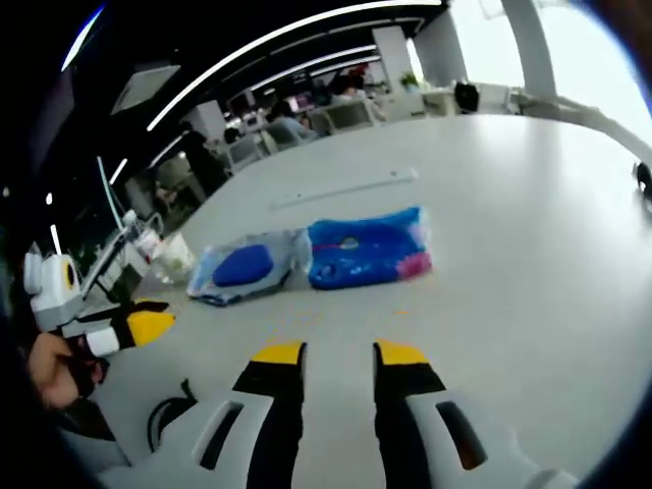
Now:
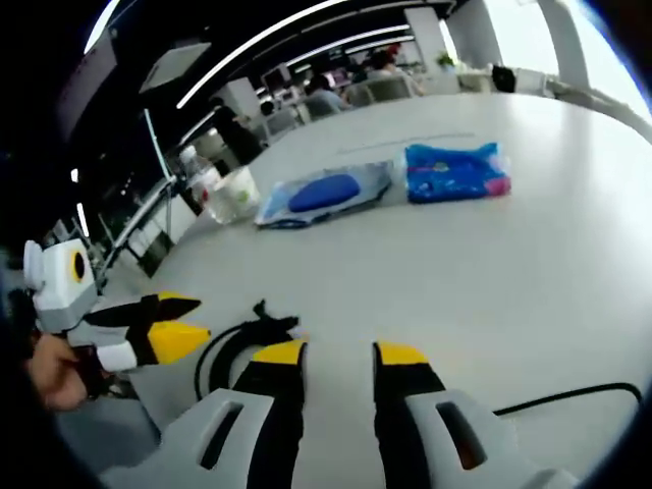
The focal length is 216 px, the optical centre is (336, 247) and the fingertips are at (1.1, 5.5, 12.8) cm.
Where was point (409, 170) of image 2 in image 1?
[313, 249]
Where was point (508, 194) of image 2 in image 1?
[428, 273]
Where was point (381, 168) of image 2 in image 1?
[294, 240]
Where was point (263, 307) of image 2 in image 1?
[187, 385]
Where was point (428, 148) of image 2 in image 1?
[335, 222]
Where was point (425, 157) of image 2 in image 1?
[331, 233]
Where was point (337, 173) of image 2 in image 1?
[256, 242]
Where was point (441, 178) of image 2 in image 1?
[348, 259]
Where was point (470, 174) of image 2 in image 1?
[382, 251]
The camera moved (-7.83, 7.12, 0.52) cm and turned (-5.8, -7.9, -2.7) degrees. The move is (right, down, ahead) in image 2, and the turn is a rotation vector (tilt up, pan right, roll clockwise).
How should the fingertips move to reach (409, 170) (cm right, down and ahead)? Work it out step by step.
Same point in image 1: (313, 249)
Lens distortion: too large to triangulate
Estimated depth ~ 23.7 cm
Right of the camera ~ 8.7 cm
Down from the camera ~ -9.3 cm
Offset = (right, down, depth) - fingertips = (8.7, -9.3, 23.7) - (1.1, 5.5, 12.8) = (7.6, -14.8, 10.9) cm
Between the fingers? no
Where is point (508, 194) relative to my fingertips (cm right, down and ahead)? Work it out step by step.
Same point in image 1: (428, 273)
Lens distortion: too large to triangulate
Estimated depth ~ 18.3 cm
Right of the camera ~ 19.8 cm
Down from the camera ~ -6.2 cm
Offset = (right, down, depth) - fingertips = (19.8, -6.2, 18.3) - (1.1, 5.5, 12.8) = (18.7, -11.7, 5.5) cm
Between the fingers? no
